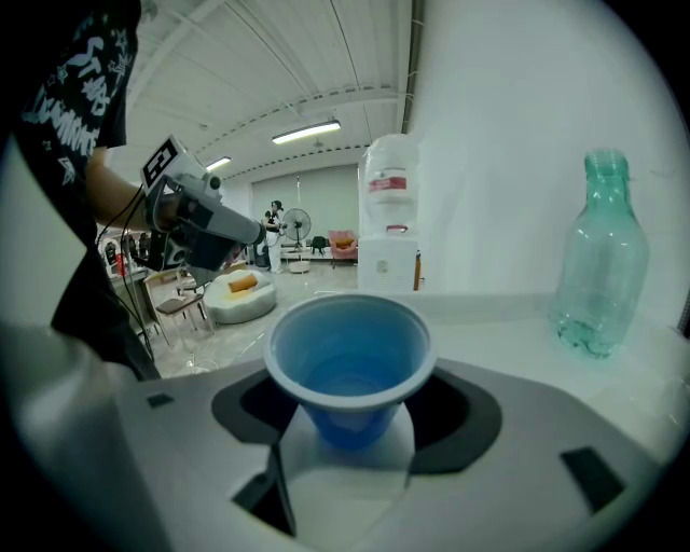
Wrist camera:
Could you tell me how far apart the cup at pixel (347, 361) and pixel (372, 217) really are? No need to be exact. Don't guess: give "missing" if it isn't shown.
That's roughly 0.8 m.
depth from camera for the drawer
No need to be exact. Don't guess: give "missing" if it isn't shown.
missing
